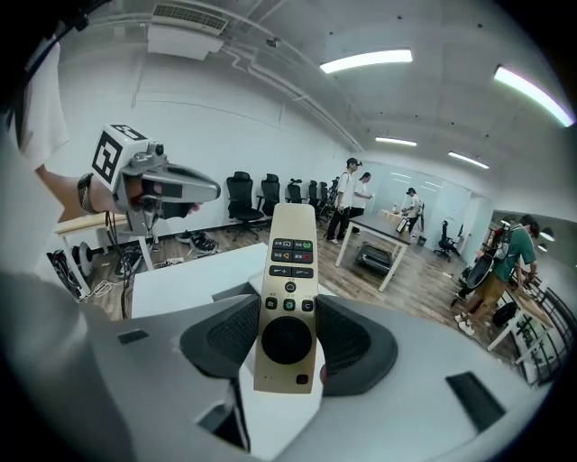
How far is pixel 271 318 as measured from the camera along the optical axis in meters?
0.098

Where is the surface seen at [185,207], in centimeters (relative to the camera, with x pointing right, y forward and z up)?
(-16.7, 19.8, 4.0)

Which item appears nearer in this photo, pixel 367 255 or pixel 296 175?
pixel 367 255

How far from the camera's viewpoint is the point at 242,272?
51.2 cm

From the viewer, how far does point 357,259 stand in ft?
6.635

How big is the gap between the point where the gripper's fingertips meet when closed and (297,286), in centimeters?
1.9

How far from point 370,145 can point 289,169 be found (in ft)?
12.291

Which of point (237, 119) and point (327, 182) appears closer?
point (237, 119)

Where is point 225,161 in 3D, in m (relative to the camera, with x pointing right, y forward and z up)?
(-1.058, 2.181, 1.235)

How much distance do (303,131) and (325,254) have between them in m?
2.994

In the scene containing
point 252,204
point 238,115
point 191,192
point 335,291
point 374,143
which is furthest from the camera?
point 374,143

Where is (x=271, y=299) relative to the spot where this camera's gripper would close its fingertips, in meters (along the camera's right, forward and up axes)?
(-0.004, -0.003, -0.002)

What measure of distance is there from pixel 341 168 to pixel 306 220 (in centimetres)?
543.3

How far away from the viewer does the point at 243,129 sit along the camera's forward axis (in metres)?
2.123

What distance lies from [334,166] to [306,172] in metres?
1.397

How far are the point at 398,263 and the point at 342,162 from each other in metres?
4.358

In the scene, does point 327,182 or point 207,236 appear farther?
point 327,182

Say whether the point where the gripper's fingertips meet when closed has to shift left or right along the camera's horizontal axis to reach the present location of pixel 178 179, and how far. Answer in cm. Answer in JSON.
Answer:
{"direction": "left", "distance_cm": 13.2}

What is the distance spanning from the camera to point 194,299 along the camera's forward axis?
0.350 metres

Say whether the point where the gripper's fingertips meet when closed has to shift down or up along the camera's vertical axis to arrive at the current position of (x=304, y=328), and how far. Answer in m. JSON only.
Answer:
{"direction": "down", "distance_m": 0.024}

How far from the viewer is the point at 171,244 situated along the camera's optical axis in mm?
1858

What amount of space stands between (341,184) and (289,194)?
139.9cm

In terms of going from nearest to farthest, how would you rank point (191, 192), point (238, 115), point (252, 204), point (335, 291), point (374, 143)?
1. point (191, 192)
2. point (335, 291)
3. point (238, 115)
4. point (252, 204)
5. point (374, 143)

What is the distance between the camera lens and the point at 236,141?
2136 mm

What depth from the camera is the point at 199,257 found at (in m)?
1.752

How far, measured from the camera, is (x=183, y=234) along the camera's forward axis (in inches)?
79.93

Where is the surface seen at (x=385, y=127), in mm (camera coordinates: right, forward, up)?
(3323, 3280, 3434)
